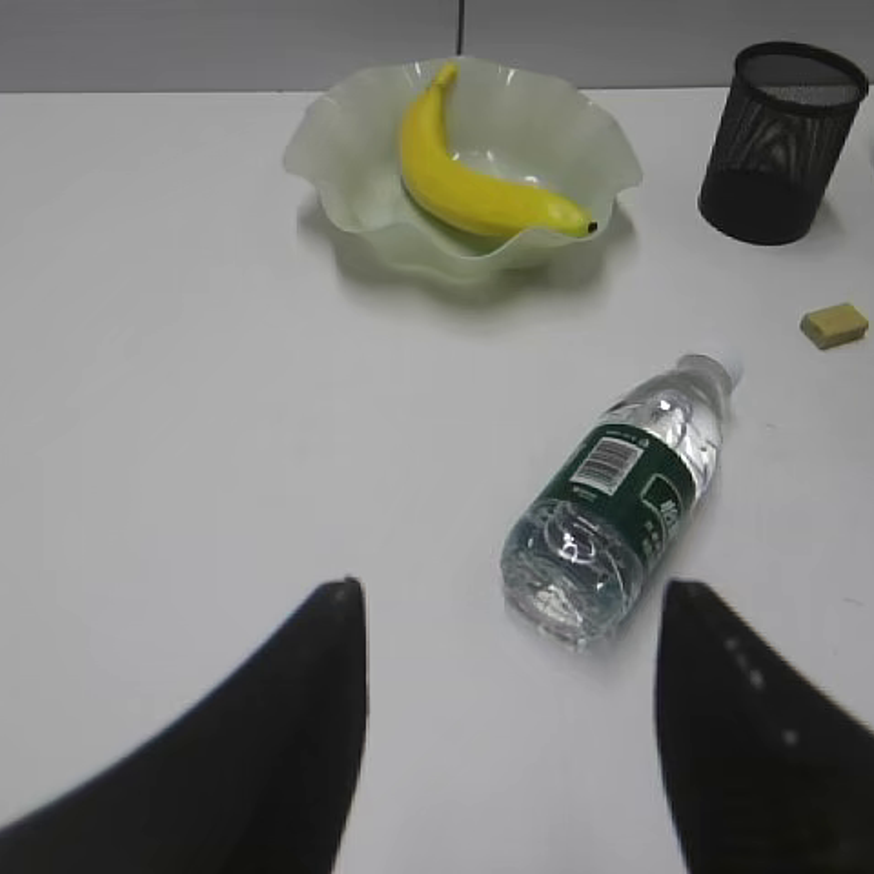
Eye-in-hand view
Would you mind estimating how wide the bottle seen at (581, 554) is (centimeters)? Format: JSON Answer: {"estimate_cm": 5.5}
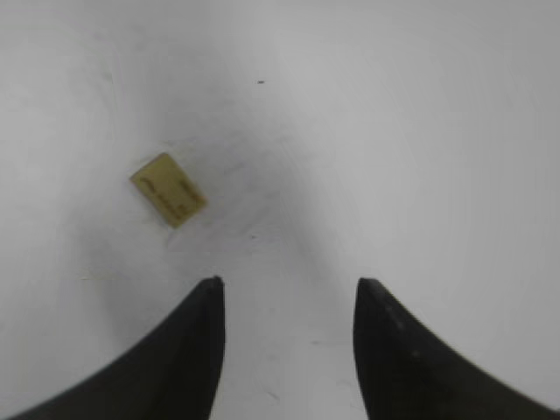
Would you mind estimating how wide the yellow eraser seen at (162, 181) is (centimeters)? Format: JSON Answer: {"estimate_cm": 2.2}
